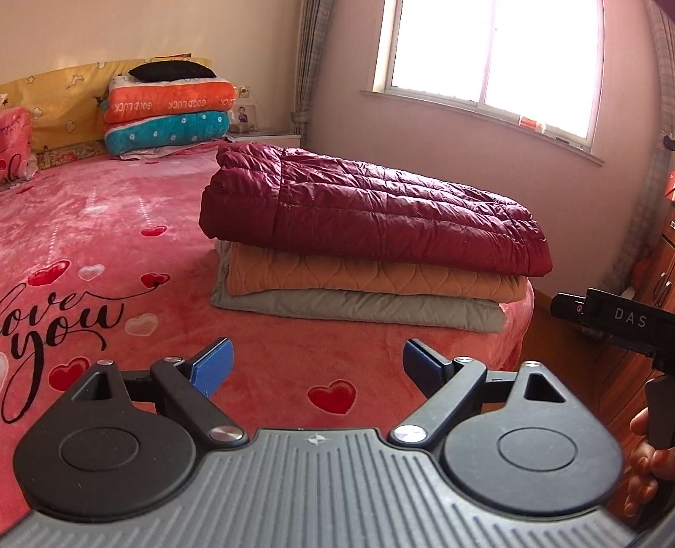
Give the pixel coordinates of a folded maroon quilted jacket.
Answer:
[371,215]

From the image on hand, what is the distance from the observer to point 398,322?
1.146ft

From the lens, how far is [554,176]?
1.230m

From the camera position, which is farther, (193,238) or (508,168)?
(508,168)

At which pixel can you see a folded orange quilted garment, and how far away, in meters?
(371, 278), 0.324 meters

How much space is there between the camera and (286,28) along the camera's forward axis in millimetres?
1750

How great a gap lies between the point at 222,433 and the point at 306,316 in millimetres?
287

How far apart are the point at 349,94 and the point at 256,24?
2.784 feet

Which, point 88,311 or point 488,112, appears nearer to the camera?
point 88,311

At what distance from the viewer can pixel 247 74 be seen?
1.791 m

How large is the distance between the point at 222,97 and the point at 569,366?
209.7 cm

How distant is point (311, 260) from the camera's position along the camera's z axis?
32.0 centimetres

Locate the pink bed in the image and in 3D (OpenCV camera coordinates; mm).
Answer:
(126, 236), at (-371, -55, 498)

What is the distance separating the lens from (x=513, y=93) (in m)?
1.269

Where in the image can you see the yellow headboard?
(55, 101)

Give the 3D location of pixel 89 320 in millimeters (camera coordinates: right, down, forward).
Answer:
(-291, 69, 300)

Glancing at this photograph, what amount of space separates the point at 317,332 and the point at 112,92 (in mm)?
1326

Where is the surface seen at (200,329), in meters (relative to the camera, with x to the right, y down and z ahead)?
(-0.139, 0.073, 0.325)

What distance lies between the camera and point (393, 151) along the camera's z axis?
178.7 centimetres

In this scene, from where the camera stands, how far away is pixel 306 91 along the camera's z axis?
1.907 m

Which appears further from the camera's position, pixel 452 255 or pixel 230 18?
pixel 230 18
